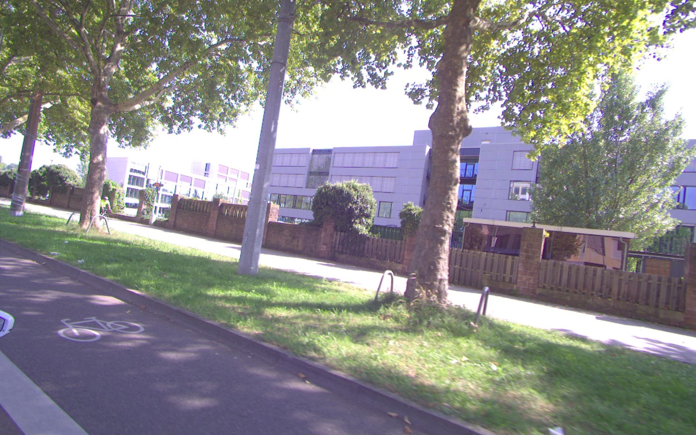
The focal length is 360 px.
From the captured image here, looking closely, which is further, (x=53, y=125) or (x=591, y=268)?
(x=53, y=125)

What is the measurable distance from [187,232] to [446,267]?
22.4m

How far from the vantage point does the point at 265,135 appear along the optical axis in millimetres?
9400

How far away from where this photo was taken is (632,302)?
1161 cm

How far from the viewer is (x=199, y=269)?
9.06 meters

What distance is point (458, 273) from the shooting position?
14.7 metres

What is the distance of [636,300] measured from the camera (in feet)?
37.9

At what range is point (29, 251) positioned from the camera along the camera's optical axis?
8312 millimetres

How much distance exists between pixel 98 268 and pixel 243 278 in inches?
115

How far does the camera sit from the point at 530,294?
13.1m

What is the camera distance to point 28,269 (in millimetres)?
6913

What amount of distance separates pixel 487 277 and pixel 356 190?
752 centimetres

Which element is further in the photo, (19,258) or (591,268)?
(591,268)

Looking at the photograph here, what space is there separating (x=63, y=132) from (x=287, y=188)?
117ft

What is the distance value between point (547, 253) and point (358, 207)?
8.40 m

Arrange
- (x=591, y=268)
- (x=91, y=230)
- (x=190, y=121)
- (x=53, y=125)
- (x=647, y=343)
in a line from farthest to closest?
(x=53, y=125) > (x=190, y=121) > (x=91, y=230) > (x=591, y=268) > (x=647, y=343)

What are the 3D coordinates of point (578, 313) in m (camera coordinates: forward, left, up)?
(10.93, -7.00, -2.55)

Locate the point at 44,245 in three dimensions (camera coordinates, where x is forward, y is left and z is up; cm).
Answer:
(884, 753, -43)

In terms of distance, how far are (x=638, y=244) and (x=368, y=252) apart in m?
17.5

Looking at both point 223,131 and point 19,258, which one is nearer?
point 19,258

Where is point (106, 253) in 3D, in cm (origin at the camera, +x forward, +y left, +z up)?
(913, 622, -66)

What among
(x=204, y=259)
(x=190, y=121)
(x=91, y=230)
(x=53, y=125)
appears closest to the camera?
(x=204, y=259)

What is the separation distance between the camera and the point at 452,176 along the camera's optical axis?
21.4 ft
